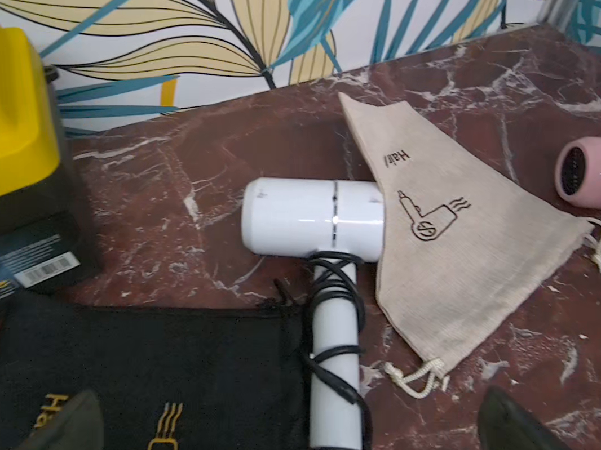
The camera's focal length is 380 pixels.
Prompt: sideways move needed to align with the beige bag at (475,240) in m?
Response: Should be 0.181 metres to the right.

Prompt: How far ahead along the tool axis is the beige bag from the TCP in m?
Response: 0.243 metres along the approach axis.

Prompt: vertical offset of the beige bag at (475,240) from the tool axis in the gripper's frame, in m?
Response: Move the gripper 0.119 metres down.

